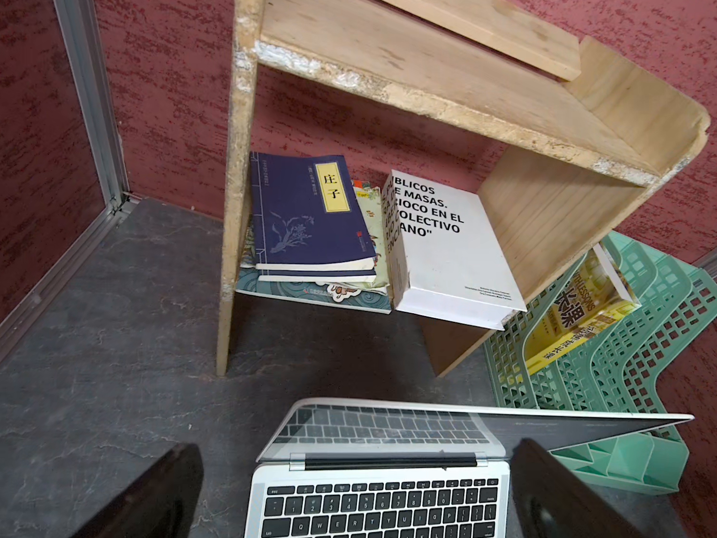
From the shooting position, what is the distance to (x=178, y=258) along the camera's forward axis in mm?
572

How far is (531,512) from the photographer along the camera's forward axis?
8.4cm

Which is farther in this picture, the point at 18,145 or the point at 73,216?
the point at 73,216

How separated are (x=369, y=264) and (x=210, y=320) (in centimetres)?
31.0

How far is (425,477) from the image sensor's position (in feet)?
1.169

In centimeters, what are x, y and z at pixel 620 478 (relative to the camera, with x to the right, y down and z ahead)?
(45.5, 34.2, 56.0)

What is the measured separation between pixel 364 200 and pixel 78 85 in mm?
468

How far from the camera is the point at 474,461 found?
1.249ft

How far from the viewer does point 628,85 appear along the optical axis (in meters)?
0.345

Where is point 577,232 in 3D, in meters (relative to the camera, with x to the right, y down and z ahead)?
(0.256, -0.040, 0.380)

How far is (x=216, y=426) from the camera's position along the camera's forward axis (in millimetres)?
433

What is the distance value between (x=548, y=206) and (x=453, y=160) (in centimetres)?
20.2

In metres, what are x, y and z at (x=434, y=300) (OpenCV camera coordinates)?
(0.087, 0.034, 0.371)

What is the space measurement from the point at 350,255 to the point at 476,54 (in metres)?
0.244

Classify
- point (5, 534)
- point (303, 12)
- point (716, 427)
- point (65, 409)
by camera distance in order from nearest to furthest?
point (303, 12) → point (5, 534) → point (65, 409) → point (716, 427)

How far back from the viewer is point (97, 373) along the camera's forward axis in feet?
1.387

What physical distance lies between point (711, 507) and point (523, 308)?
0.639 metres

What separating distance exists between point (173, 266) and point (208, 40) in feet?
1.105

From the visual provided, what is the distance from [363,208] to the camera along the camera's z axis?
0.463 m

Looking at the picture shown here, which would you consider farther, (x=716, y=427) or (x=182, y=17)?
(x=716, y=427)

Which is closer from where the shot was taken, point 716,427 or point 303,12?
point 303,12

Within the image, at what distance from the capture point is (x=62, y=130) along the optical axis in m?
0.485

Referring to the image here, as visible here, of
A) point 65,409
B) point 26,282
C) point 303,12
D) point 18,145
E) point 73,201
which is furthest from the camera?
point 73,201
